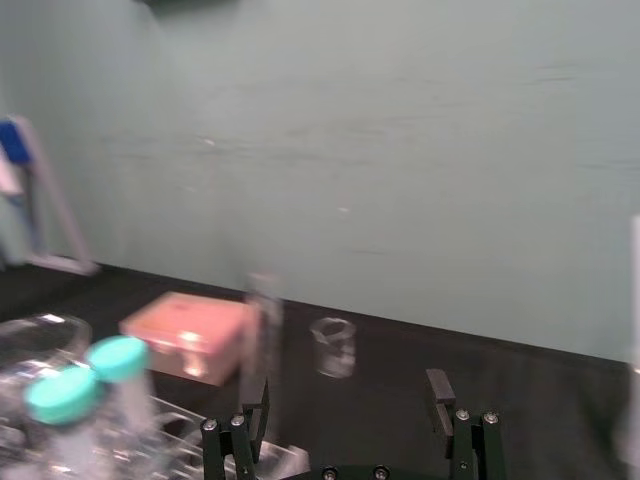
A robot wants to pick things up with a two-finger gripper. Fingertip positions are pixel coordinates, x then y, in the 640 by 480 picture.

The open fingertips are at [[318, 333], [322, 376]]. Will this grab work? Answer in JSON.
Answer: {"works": true}

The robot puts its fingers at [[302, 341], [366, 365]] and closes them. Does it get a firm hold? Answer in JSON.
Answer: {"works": true}

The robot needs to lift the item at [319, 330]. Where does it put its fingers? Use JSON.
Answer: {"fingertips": [[307, 353], [362, 350]]}

